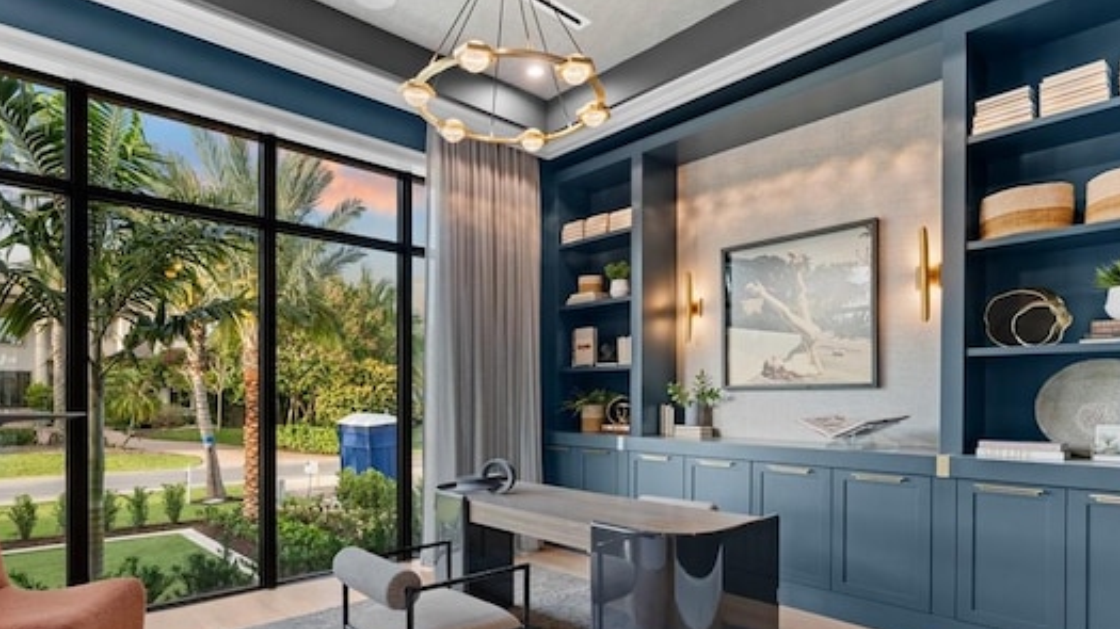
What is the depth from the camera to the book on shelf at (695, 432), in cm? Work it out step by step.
Edges: (674, 432), (716, 434)
True size parallel to the image plane ≈ 29.0 cm
Apparent size = √((716 - 674)² + (434 - 432)²) = 42 px
Focal length ≈ 630 px
Depth = focal length × true size / apparent size = 630 × 29.0 / 42 = 435.0 cm
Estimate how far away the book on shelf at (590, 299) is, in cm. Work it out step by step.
Edges: (565, 300), (609, 296)
True size parallel to the image plane ≈ 35.2 cm
Apparent size = √((609 - 565)² + (300 - 296)²) = 44 px
Depth = focal length × true size / apparent size = 630 × 35.2 / 44 = 504.0 cm
